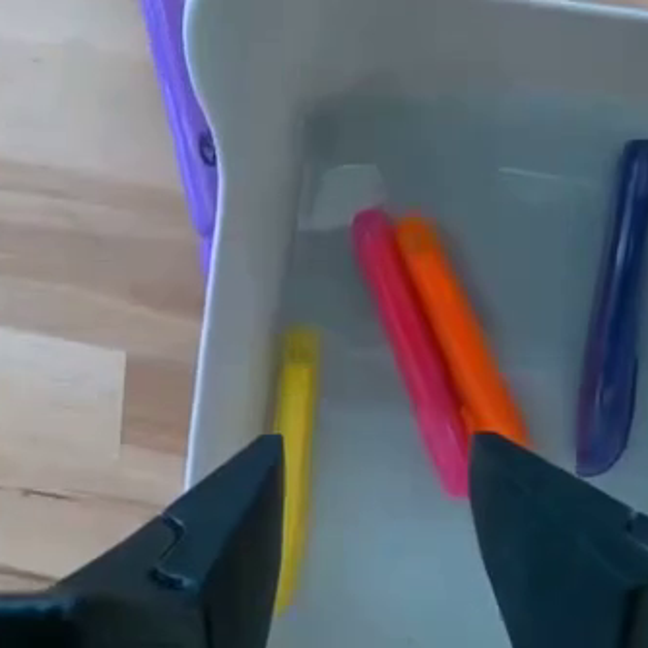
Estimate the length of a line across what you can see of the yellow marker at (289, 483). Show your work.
True size ~ 9.3 cm
Endpoints: (281, 610), (301, 329)
Size in the image = sqrt((301 - 281)**2 + (610 - 329)**2) = 282 px
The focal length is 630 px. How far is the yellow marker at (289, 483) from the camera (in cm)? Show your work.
Depth = focal length * true size / size in the image = 630 * 9.3 / 282 = 20.8 cm
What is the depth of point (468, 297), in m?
0.183
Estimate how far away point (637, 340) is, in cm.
17.6
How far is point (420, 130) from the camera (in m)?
0.174
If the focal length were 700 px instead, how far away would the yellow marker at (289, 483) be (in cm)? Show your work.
Depth = focal length * true size / size in the image = 700 * 9.3 / 282 = 23.1 cm
